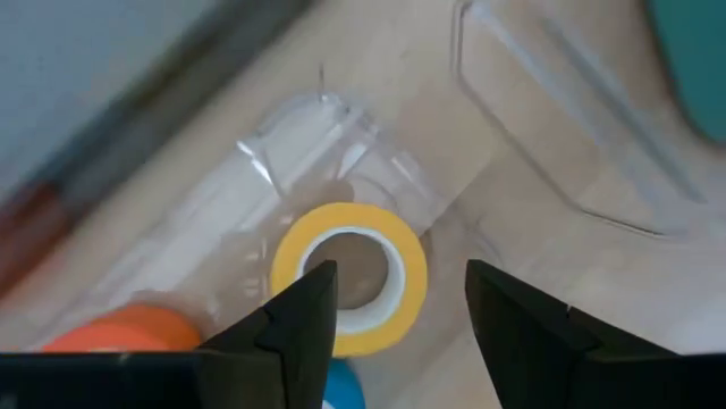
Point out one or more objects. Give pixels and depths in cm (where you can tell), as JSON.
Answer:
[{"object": "yellow roll", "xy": [348, 273], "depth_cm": 16.8}, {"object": "clear tray", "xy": [329, 148]}, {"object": "orange roll", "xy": [119, 330], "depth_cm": 13.8}]

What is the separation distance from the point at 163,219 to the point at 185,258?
1.9 centimetres

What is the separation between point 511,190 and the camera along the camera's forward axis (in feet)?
0.586

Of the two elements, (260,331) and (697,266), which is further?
(697,266)

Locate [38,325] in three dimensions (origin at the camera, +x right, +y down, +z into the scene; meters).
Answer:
(-0.138, 0.049, 0.153)

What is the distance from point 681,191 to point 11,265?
31.5 centimetres

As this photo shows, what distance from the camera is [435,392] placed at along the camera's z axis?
0.175 meters

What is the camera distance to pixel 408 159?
0.172m

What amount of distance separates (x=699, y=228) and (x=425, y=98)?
16.2 cm

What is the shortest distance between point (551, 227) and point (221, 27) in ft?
0.590

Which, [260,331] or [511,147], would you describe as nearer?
[260,331]

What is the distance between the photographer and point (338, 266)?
0.547 ft

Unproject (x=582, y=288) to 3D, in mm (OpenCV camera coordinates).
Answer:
(109, 40, 184)

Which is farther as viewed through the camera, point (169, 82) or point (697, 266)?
point (697, 266)

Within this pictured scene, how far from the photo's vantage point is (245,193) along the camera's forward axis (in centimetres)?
16.3

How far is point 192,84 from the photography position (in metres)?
0.157

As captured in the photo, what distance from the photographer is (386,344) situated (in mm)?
144

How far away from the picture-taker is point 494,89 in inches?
6.97
